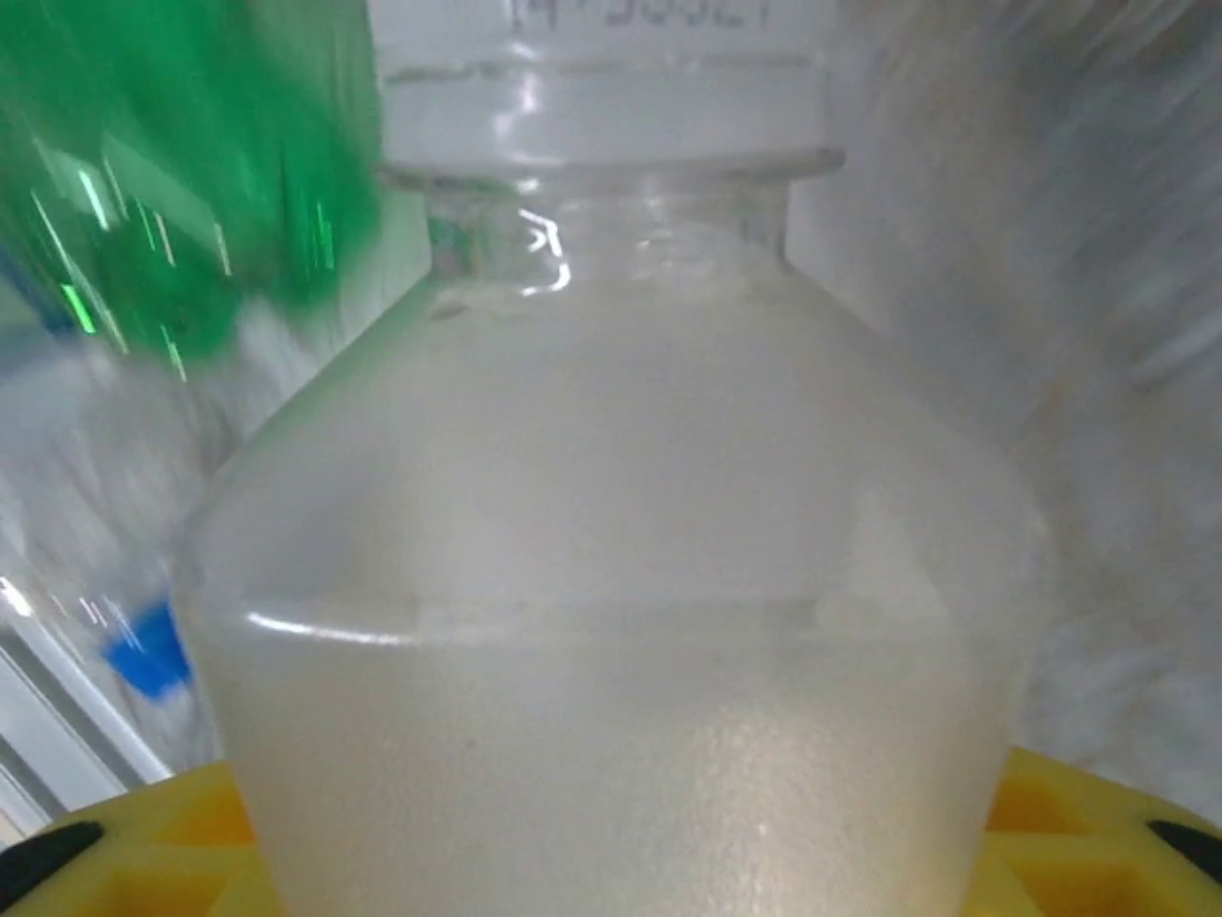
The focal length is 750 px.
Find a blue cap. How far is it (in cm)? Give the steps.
Position in the image: (149, 660)
Endpoints: (134, 629), (185, 683)
Apparent size = sqrt((185 - 134)^2 + (683 - 629)^2) = 74 px
Physical size ≈ 1.7 cm
Distance from the camera = focal length * physical size / apparent size = 750 * 1.7 / 74 = 17.2 cm
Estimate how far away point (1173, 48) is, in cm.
13.7
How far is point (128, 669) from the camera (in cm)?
16.6
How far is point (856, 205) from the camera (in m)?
0.151
